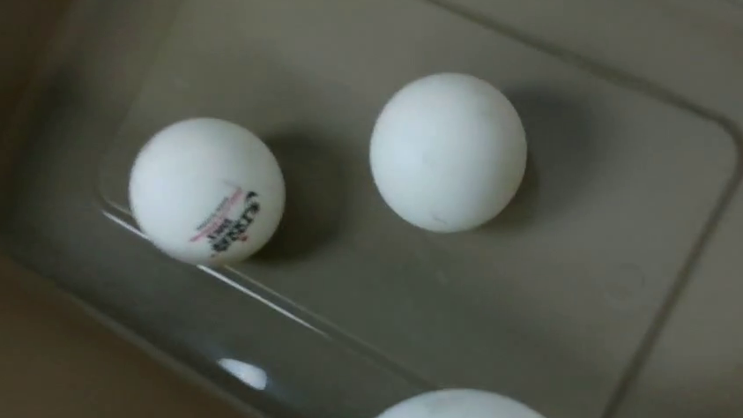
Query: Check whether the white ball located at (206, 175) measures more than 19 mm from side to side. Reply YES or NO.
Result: YES
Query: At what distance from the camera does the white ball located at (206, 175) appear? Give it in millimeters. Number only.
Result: 206
